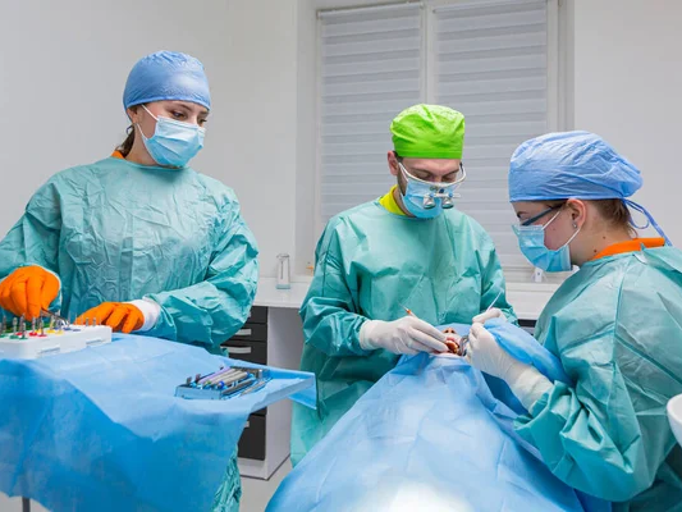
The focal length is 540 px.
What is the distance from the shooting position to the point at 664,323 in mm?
825

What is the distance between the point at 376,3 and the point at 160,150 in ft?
8.34

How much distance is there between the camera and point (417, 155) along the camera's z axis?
1.39 m

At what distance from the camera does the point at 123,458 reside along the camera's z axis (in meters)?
0.72

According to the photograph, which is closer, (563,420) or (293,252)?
(563,420)

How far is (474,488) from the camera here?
76 cm

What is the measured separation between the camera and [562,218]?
1.06 meters

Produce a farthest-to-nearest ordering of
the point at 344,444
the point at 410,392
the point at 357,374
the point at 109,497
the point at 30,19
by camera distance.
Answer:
the point at 30,19
the point at 357,374
the point at 410,392
the point at 344,444
the point at 109,497

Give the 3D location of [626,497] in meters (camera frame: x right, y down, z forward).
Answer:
(0.42, 0.36, 0.79)

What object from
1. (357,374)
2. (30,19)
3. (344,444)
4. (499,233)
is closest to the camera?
(344,444)

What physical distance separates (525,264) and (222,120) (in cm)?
211

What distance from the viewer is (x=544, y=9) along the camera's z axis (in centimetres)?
317

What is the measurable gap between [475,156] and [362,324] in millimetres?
2260

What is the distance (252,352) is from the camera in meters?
2.72

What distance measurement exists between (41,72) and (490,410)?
2043 millimetres

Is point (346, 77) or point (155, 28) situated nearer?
point (155, 28)

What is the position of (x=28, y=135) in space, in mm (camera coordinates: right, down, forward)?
(-1171, -454, 2042)

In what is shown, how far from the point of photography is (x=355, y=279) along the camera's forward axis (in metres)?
1.43

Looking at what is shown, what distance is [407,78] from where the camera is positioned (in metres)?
3.42

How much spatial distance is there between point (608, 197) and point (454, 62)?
256 cm

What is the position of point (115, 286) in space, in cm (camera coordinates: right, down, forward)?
(-55, 7, 133)

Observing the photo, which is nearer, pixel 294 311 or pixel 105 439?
pixel 105 439

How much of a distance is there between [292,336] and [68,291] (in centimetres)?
167
